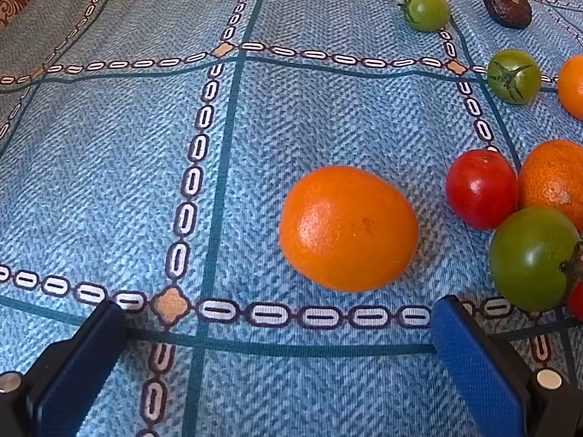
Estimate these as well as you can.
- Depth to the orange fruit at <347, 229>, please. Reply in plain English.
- In camera coordinates, the orange fruit at <347, 229> has a depth of 0.098 metres.
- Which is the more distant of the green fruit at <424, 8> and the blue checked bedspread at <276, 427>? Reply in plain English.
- Between the green fruit at <424, 8> and the blue checked bedspread, the greater distance from the camera belongs to the green fruit.
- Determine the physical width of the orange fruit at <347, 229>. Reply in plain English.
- The orange fruit at <347, 229> is approximately 0.041 metres in width.
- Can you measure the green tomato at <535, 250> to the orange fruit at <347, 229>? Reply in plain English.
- Straight-line distance, the green tomato at <535, 250> to the orange fruit at <347, 229>: 0.058 metres.
